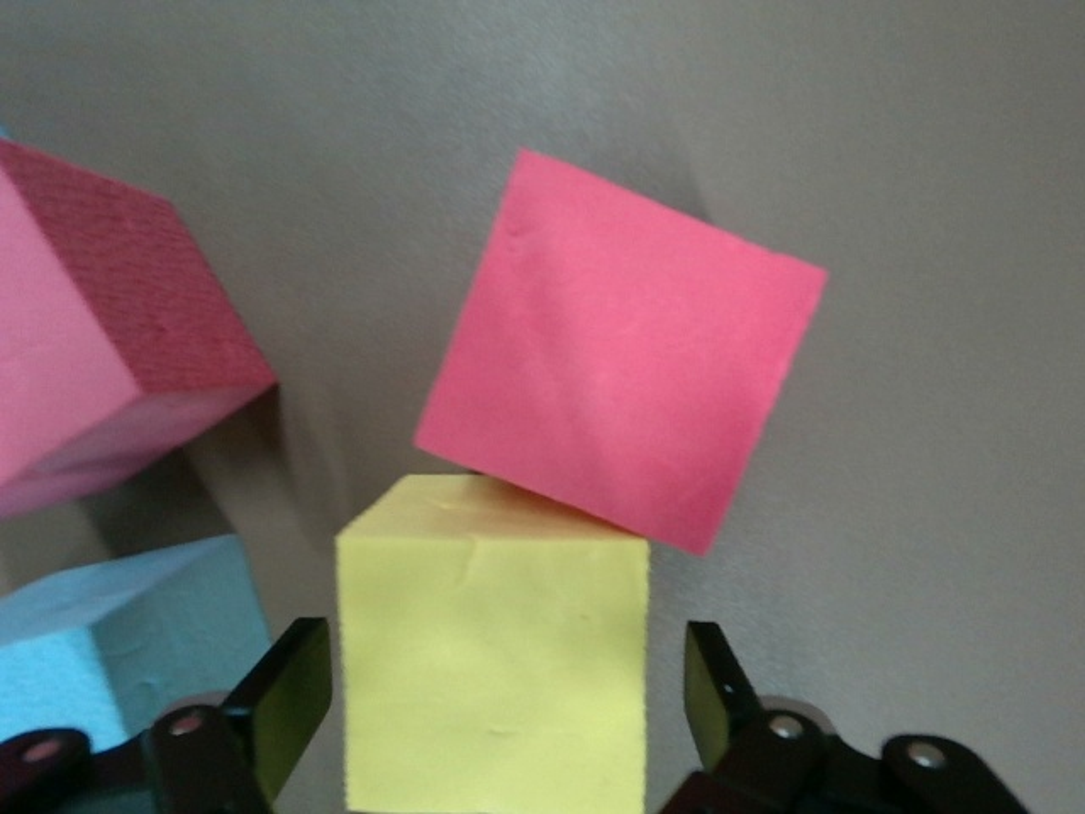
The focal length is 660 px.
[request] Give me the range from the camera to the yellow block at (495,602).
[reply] 13.1cm.
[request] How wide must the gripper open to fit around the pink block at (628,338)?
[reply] 6.0cm.
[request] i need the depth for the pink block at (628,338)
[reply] 12.2cm.
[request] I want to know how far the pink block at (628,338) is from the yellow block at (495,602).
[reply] 5.8cm.
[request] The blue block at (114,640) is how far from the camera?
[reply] 13.9cm.
